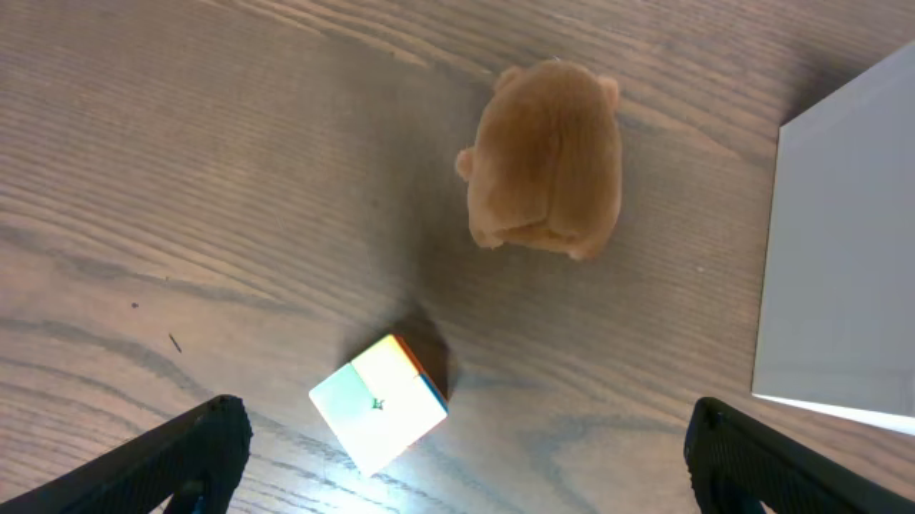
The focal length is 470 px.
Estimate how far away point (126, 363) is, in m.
0.273
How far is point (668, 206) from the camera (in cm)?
30.5
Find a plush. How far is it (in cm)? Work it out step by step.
Position in the image: (538, 166)
Edge pixels: (538, 64), (538, 247)
Span in pixels = 247 - 64 = 183 px
Actual span ≈ 9.6 cm
Distance from the camera = focal length * actual span / span in pixels = 470 * 9.6 / 183 = 24.7 cm
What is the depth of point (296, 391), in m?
0.274
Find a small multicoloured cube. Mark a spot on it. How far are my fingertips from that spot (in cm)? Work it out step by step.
Where the fingertips would meet: at (456, 422), depth ≈ 9.5 cm
Small multicoloured cube: at (379, 401), depth ≈ 22.4 cm
Ahead = object depth - fingertip depth = 22.4 - 9.5 = 12.9 cm
Right of the fingertips ≈ -3.9 cm
Down from the fingertips ≈ 3.6 cm
Distance = sqrt(ahead^2 + right^2 + down^2) = sqrt(12.9^2 + (-3.9)^2 + 3.6^2) = 13.9 cm
